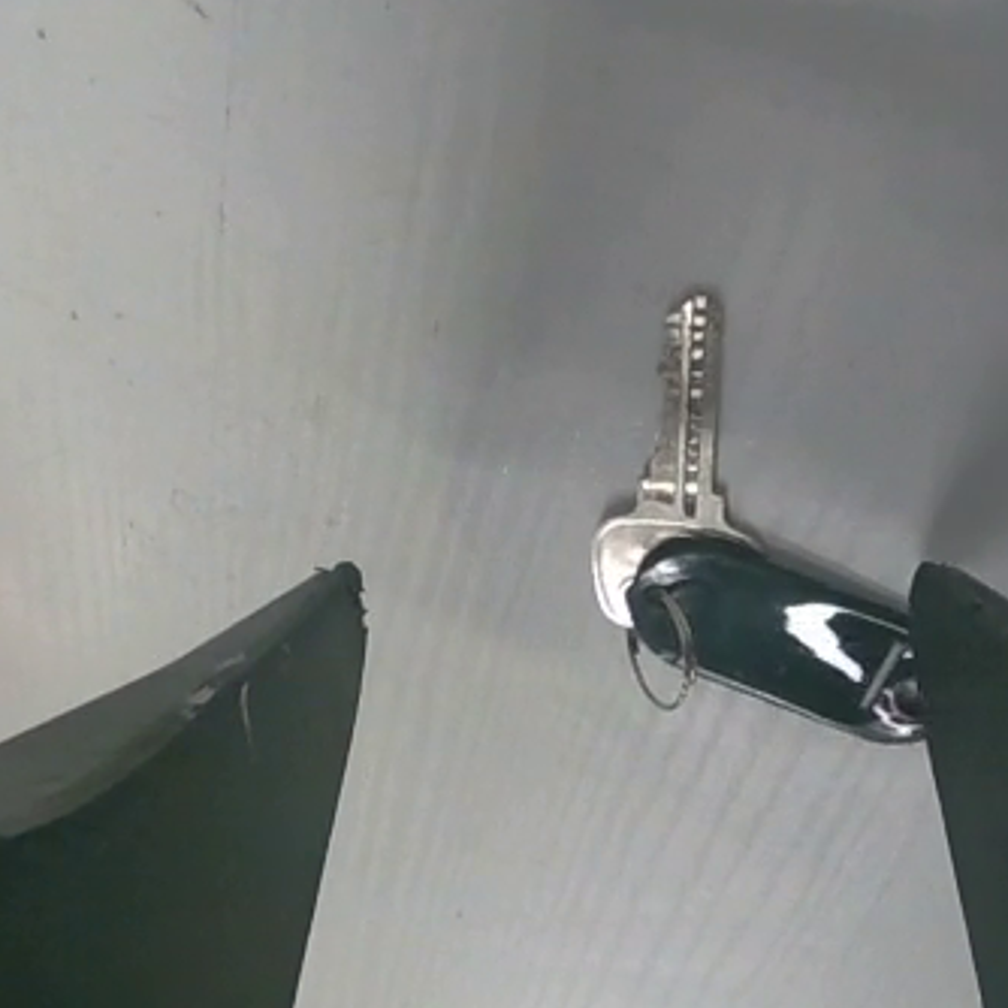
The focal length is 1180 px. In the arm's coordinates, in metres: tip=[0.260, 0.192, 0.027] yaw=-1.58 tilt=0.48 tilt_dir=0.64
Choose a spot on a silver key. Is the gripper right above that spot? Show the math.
Silver key: pixel (680, 502)
Spot straight below the gripper: (677, 518)
Gap right in the image ≈ 0.000 m
Gap up in the image ≈ 0.002 m
Image right, in the arm's axes = (cos(yaw), sin(yaw)) = (cos(-1.58), sin(-1.58)) = (-0.009, -1.000)
Image up, in the arm's axes = (-sin(yaw), cos(yaw)) = (1.000, -0.009)
Move = gap right × image right + gap up × image up = 0.000 × (-0.009, -1.000) + 0.002 × (1.000, -0.009) = (0.002, 0.000) m
New position = tip + move = (0.260, 0.192) + (0.002, 0.000) = (0.262, 0.192) m
Length of the move = √(0.002² + 0.000²) = 0.002 m
Lined up (within 0.02 m)? 0.002 < 0.02, so yes
